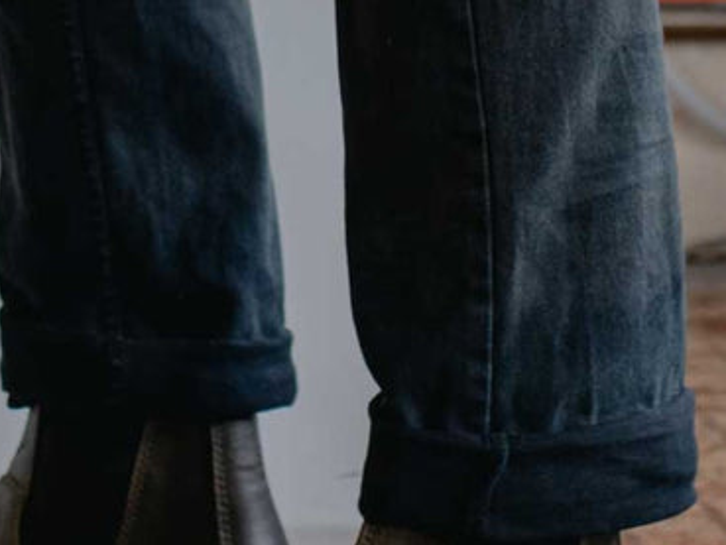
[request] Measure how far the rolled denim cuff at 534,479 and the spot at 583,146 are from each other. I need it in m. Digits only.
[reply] 0.14
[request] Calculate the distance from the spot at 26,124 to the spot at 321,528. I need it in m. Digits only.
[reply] 0.46
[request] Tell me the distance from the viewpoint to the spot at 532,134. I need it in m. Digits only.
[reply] 1.34
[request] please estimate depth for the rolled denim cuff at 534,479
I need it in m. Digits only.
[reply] 1.38
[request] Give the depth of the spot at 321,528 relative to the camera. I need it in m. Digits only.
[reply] 1.94
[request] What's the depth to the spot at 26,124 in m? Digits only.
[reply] 1.54
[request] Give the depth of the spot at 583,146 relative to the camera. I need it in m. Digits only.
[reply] 1.35
